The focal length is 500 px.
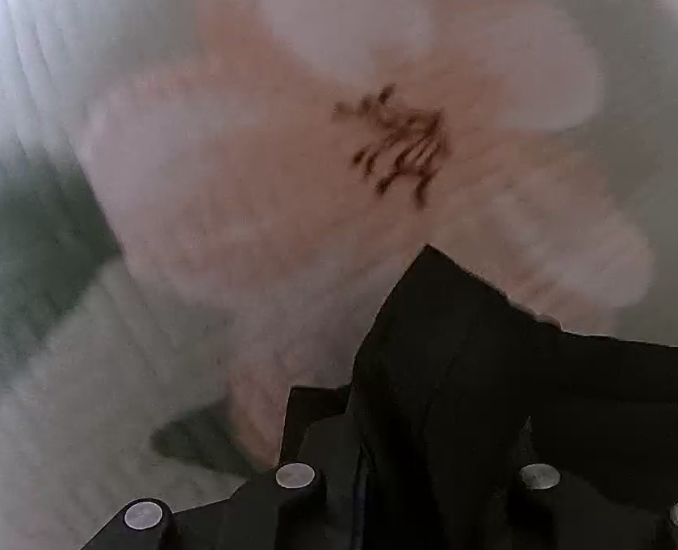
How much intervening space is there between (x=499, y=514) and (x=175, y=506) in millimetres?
79

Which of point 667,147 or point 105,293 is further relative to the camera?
point 667,147

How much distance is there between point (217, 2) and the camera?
0.143m

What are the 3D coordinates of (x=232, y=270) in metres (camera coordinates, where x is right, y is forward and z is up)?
(-0.028, 0.128, 0.001)

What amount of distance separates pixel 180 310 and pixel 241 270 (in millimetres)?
19

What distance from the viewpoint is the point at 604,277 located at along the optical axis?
15.8 cm

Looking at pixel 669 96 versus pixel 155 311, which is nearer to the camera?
pixel 155 311

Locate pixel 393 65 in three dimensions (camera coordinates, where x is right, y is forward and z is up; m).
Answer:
(0.016, 0.154, 0.069)

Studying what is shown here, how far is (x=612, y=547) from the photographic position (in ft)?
0.196

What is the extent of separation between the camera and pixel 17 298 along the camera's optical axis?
4.41 inches

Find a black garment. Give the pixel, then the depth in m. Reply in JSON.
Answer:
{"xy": [671, 410], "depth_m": 0.147}

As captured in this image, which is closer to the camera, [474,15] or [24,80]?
[24,80]

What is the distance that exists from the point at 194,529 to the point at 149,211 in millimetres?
81

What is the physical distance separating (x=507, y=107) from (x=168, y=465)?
0.156m

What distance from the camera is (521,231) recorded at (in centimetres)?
15.3

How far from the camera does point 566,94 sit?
172 mm

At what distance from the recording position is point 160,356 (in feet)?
0.392

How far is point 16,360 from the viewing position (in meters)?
0.109
